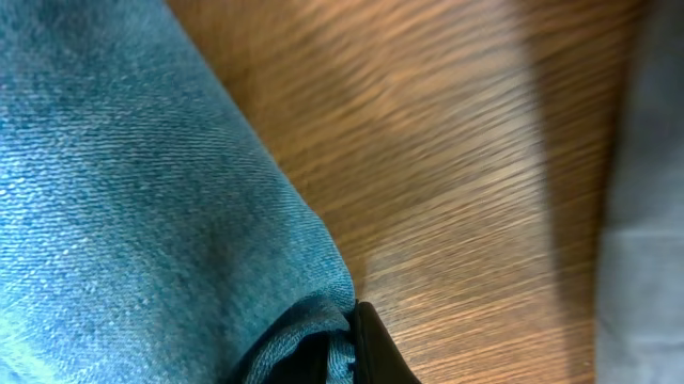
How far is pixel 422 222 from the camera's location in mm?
105

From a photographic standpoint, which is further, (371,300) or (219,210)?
(371,300)

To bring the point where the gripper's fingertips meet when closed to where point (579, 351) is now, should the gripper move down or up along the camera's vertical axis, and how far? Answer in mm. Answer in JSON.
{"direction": "down", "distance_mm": 23}

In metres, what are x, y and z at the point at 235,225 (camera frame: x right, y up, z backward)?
(-0.029, -0.010, -0.097)

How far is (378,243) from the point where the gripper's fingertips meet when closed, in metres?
0.026

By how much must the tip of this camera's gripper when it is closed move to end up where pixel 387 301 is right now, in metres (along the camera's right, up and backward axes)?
(0.017, -0.003, -0.023)

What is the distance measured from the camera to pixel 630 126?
0.078 m

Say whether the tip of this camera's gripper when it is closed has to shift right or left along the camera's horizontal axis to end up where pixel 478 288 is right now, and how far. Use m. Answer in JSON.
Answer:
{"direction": "right", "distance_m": 0.046}

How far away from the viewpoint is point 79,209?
8.8 centimetres

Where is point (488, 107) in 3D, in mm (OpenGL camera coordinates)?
(39, 22, -90)

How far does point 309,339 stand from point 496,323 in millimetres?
81

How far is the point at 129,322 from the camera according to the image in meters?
0.092

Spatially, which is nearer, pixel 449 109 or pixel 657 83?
pixel 657 83

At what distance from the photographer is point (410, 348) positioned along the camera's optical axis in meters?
0.126

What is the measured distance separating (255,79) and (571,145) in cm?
8.6

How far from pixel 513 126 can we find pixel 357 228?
52 millimetres

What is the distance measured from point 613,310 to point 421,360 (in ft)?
0.208

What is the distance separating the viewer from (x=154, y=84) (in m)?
0.091

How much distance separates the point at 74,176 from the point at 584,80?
5.16 inches

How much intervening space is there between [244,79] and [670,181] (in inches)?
3.95

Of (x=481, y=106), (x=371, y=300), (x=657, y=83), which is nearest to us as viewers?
(x=657, y=83)

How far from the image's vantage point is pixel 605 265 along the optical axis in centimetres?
9.5

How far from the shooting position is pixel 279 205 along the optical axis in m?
0.100

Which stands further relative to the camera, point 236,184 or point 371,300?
point 371,300

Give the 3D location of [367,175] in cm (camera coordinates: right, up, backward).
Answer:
(0.8, 0.4, -9.9)

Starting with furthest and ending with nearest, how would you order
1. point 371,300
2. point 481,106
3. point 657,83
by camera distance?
point 371,300
point 481,106
point 657,83

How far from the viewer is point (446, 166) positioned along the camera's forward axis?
9.7 centimetres
